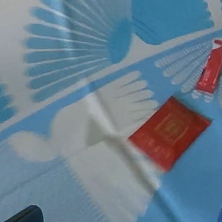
Question: For a two-finger grasp, how wide is the flat red packet @ (170, 128)?
1) 10.3 centimetres
2) 5.5 centimetres
Answer: 2

